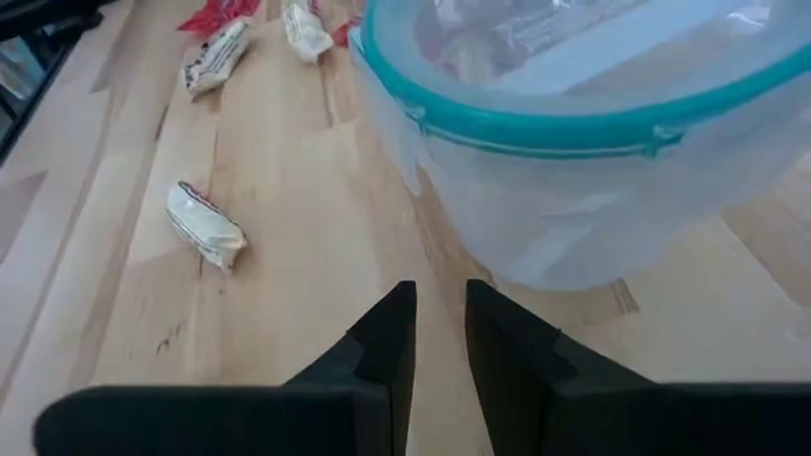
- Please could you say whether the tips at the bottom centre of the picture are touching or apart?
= The tips are apart, with a small gap between them.
- Would you say the object at x=205, y=224 is wider than 30 millimetres? Answer yes or no.
= no
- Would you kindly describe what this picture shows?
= A black two-fingered gripper is over a light wooden surface with a teal-rimmed translucent container on the right and several small white and red wrapped items on the left and toward the back.
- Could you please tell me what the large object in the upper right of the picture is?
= It is a translucent plastic container with a teal rim.
